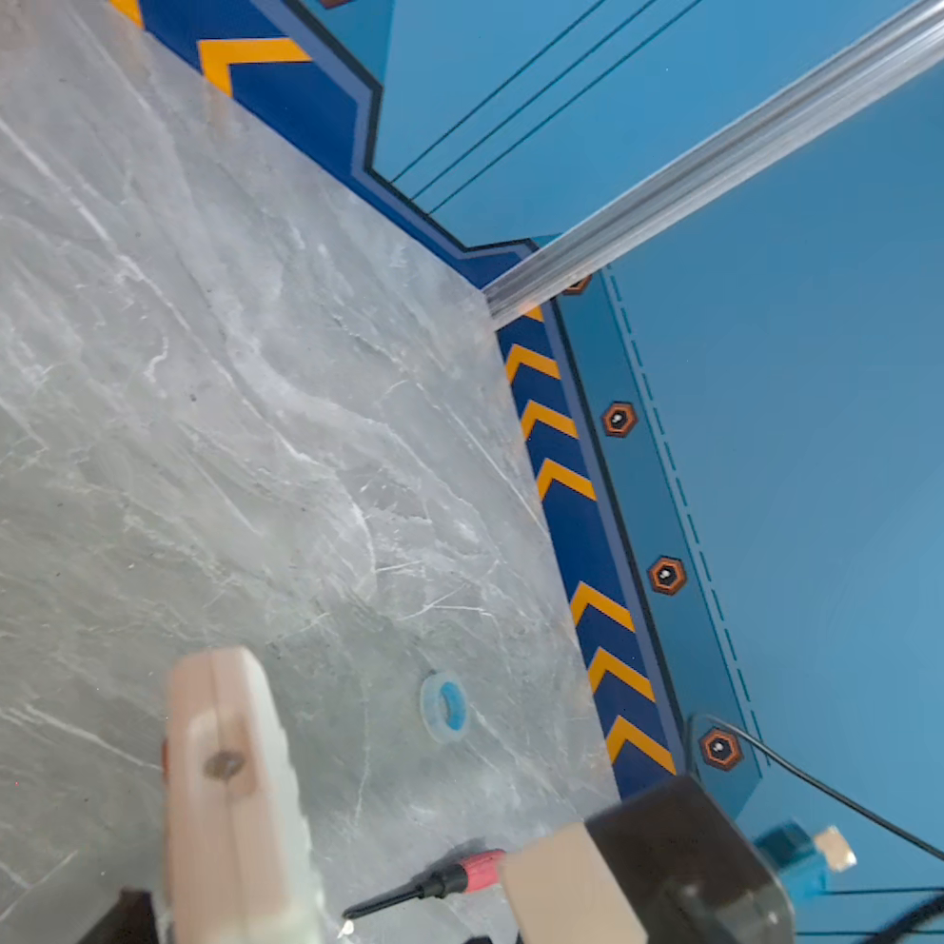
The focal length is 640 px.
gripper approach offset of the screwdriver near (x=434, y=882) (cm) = 22.9
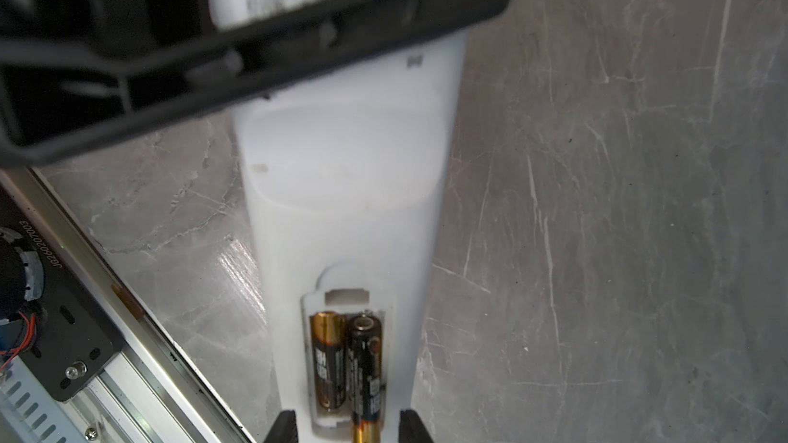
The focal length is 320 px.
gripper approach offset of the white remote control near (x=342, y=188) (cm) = 0.8
